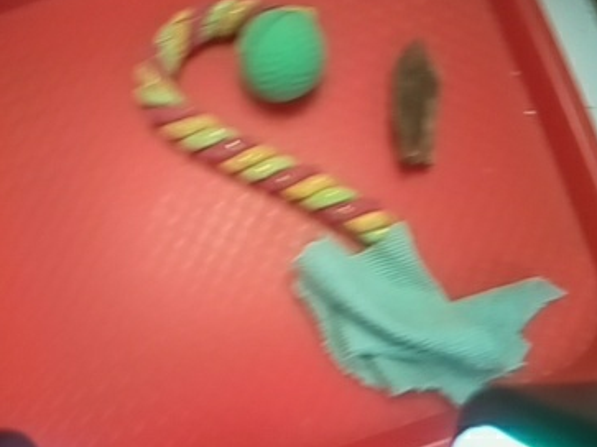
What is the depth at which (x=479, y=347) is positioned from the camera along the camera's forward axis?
22.4 cm

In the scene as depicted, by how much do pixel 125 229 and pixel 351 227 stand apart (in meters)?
0.108

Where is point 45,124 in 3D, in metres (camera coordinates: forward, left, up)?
(0.271, 0.128, 0.052)

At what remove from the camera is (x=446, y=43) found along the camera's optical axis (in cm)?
28.7

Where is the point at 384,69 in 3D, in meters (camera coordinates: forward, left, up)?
(0.283, -0.043, 0.077)

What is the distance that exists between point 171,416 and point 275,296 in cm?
7.4

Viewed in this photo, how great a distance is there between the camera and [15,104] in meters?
0.272

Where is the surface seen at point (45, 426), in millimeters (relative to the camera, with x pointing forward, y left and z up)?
(239, 119, -95)

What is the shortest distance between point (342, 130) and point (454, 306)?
100mm

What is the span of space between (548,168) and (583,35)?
3.16 inches

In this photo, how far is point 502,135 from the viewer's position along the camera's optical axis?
278 mm

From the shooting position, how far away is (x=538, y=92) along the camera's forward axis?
0.912ft

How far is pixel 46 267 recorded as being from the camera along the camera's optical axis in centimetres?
25.5

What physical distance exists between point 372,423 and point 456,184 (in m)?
0.121

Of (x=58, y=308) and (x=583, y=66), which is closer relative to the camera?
(x=58, y=308)

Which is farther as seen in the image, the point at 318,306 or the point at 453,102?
the point at 453,102

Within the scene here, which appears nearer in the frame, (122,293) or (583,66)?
(122,293)

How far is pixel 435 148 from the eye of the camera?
0.902 ft

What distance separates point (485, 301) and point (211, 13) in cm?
18.9

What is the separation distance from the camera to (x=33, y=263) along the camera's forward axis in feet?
0.838

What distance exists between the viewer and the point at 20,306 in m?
0.251
